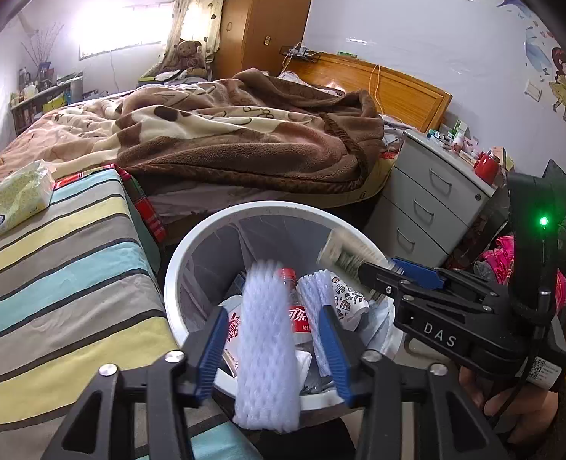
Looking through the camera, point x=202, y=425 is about 11.2 centimeters away.
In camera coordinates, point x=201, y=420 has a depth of 11.4 centimeters.
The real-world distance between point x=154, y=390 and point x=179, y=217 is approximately 47.1 centimeters.
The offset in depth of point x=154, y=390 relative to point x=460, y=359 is -2.4 centimeters.
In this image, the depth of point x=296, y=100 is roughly 89.7 centimeters.
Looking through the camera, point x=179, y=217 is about 47.7 centimeters away.
